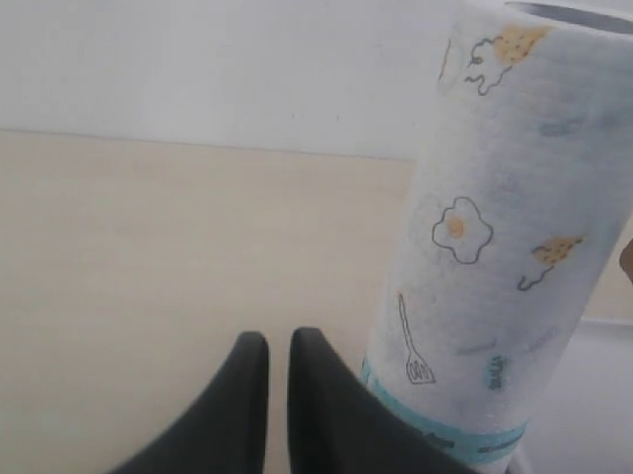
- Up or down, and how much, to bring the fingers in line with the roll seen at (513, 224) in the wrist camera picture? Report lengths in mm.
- up: 9 millimeters
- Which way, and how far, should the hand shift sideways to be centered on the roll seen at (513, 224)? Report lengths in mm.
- right: 79 millimeters
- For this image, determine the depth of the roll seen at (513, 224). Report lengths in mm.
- 197 millimeters
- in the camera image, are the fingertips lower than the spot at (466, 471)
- no
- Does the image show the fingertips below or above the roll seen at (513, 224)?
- below
